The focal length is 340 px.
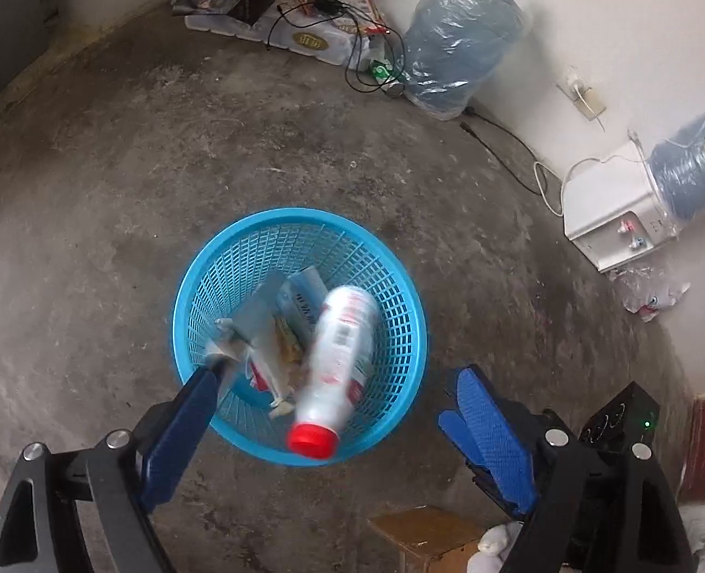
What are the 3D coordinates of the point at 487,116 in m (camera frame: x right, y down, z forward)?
(0.461, -0.570, 0.967)

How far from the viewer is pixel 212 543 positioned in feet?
1.246

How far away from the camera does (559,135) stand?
0.917 m

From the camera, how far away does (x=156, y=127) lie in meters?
0.522

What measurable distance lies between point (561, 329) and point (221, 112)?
39.41 inches

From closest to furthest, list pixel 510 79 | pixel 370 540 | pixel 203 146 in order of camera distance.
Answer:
pixel 370 540 < pixel 203 146 < pixel 510 79

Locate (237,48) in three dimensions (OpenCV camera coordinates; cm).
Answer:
(-28.2, -59.4, 65.0)

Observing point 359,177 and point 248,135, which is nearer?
point 248,135

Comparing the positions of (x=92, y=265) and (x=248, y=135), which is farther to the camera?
(x=248, y=135)

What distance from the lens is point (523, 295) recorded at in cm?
76.9

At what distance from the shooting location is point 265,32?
638mm

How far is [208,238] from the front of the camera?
1.685 ft

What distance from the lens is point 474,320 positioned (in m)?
0.680

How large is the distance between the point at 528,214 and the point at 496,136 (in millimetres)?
283

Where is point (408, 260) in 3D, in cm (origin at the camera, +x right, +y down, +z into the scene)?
(10.9, -5.0, 65.2)

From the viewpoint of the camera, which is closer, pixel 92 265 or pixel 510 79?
pixel 92 265

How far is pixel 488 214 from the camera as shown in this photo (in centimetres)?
79.7

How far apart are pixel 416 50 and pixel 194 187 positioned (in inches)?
25.96

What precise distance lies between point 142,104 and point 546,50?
1.092 meters

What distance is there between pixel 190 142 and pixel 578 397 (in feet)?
3.806

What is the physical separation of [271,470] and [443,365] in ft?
1.203

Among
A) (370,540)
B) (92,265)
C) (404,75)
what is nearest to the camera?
(92,265)

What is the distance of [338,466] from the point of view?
49.5 centimetres
